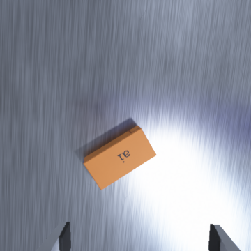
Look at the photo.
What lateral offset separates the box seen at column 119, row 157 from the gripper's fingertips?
0.024m to the left
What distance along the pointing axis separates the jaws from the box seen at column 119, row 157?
About 0.151m
